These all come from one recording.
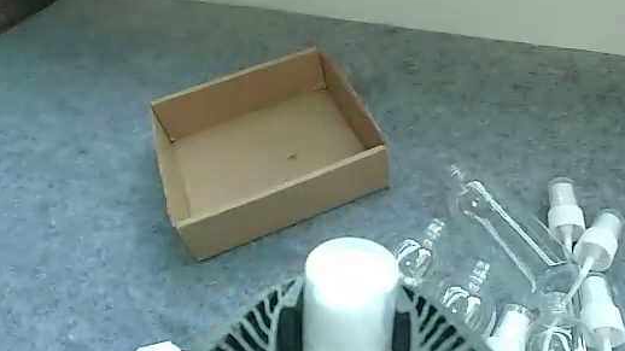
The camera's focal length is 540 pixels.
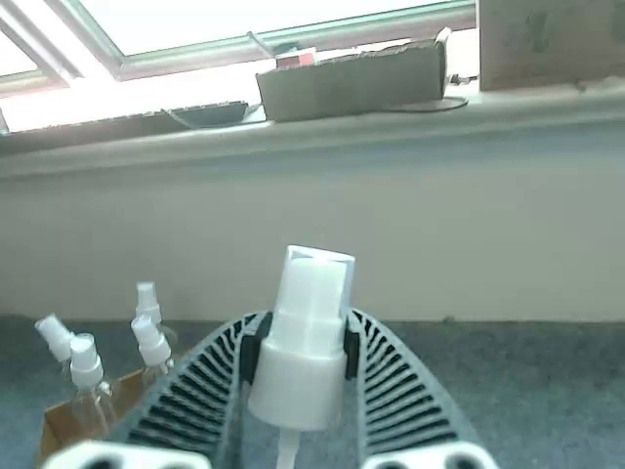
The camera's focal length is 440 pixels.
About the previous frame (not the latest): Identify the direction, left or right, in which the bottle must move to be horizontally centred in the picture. Left.
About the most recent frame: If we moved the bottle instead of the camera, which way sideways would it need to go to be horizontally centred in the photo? Right.
